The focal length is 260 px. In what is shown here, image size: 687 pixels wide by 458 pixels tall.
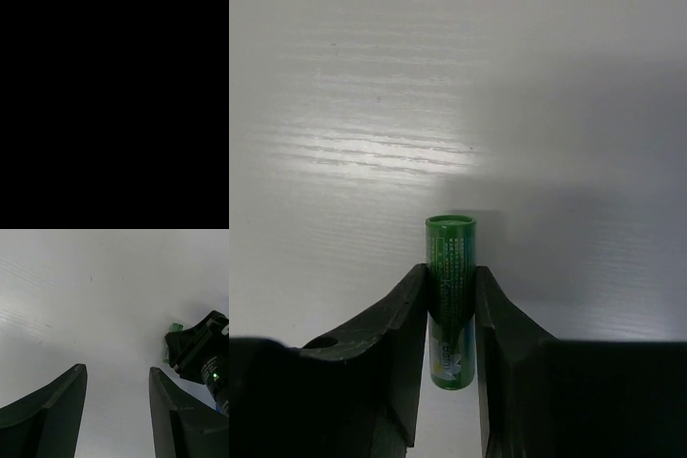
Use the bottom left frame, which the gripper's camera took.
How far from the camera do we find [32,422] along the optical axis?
71 millimetres

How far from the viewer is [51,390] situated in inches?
4.05

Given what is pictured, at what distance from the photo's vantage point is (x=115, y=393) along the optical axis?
41.9 centimetres

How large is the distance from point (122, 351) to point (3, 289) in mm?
193

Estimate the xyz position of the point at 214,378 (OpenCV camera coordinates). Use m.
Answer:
(0.116, 0.041, 0.300)

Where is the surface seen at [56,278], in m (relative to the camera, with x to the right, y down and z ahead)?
(-0.083, -0.094, 0.379)

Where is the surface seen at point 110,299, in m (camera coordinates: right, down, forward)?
(-0.006, -0.069, 0.410)

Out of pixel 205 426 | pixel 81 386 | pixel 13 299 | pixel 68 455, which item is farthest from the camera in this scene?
pixel 13 299

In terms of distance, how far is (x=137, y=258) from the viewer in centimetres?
42.5

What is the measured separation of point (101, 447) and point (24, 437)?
1.237 ft

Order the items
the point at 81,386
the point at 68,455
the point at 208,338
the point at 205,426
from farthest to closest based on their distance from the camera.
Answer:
the point at 208,338 → the point at 81,386 → the point at 68,455 → the point at 205,426

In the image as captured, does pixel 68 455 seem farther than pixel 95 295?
No

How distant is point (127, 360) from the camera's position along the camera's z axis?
424 millimetres

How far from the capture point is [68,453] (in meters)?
0.11

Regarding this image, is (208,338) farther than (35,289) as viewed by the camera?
No

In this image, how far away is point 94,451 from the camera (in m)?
0.41

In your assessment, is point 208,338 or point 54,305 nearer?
point 208,338

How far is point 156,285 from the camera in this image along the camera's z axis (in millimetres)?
439

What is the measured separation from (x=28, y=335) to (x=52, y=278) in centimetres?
8.9

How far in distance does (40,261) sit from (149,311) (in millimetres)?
187

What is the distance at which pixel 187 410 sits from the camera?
0.08m

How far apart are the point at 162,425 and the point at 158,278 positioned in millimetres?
380

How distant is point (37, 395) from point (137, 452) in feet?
1.26
